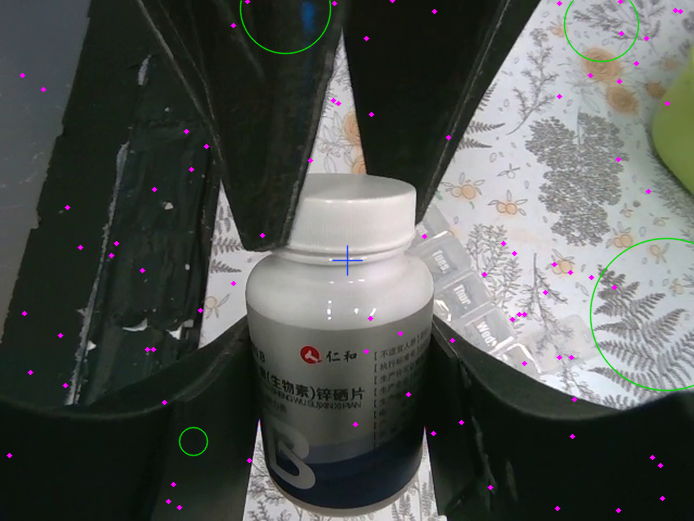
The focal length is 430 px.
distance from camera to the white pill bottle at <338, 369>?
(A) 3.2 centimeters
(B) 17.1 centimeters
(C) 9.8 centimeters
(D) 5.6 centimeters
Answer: (C) 9.8 centimeters
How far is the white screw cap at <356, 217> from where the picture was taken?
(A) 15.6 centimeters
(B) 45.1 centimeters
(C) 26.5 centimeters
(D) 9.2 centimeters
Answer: (D) 9.2 centimeters
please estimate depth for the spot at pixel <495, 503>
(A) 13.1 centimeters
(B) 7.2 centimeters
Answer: (B) 7.2 centimeters
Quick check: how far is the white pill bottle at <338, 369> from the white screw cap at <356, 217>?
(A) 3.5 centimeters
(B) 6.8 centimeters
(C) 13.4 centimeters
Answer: (A) 3.5 centimeters
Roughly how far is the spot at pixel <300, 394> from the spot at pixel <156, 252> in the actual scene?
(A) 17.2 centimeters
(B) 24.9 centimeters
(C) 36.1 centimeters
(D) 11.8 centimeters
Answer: (B) 24.9 centimeters
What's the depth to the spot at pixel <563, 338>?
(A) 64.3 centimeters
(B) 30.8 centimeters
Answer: (B) 30.8 centimeters
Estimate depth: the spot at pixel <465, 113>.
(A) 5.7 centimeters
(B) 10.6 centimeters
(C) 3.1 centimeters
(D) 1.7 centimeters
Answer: (B) 10.6 centimeters
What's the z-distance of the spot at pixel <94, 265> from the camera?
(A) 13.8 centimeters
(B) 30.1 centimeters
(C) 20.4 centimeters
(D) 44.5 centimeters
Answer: (B) 30.1 centimeters
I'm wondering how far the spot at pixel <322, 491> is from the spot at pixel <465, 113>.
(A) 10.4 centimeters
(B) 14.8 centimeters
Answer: (A) 10.4 centimeters
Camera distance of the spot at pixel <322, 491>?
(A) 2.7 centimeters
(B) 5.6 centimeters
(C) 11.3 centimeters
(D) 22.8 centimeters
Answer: (C) 11.3 centimeters
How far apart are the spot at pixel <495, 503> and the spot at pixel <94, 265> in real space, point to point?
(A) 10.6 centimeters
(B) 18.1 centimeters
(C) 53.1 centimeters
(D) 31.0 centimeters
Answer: (D) 31.0 centimeters
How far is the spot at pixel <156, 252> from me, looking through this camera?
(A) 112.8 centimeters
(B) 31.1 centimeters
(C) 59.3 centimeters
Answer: (B) 31.1 centimeters
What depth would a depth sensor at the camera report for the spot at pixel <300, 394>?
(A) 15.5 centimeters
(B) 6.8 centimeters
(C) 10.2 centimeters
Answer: (C) 10.2 centimeters
